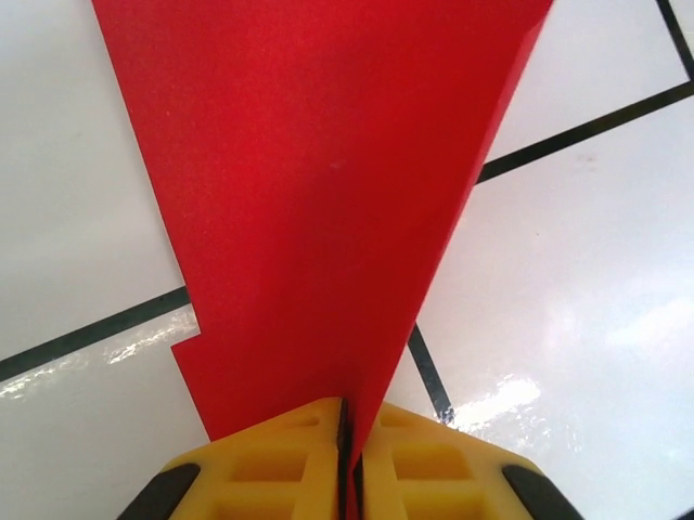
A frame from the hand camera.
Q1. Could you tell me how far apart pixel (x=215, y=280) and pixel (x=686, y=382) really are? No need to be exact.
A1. around 0.12 m

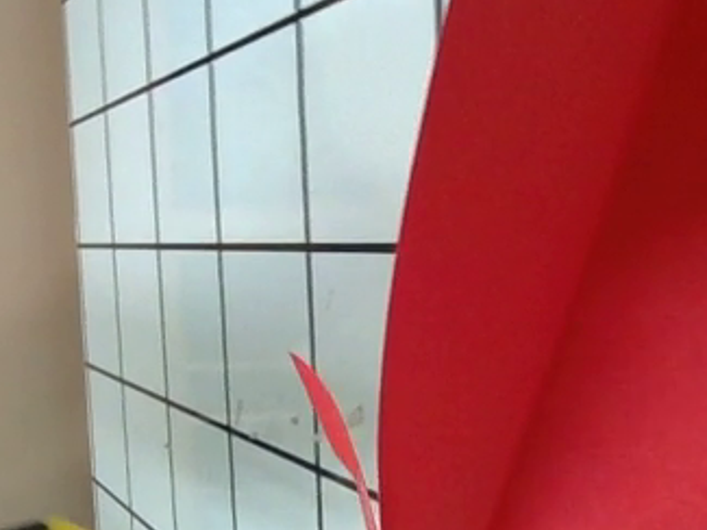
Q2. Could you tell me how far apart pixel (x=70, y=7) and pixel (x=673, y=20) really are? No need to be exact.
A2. around 0.61 m

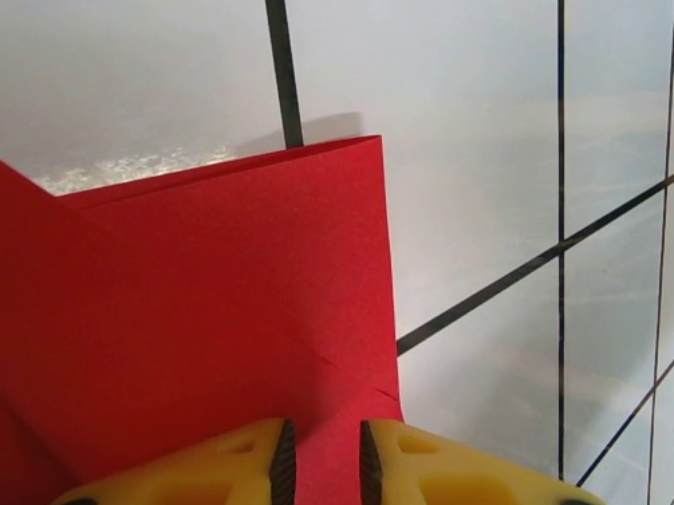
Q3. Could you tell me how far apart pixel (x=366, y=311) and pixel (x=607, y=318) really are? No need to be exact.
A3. around 0.14 m

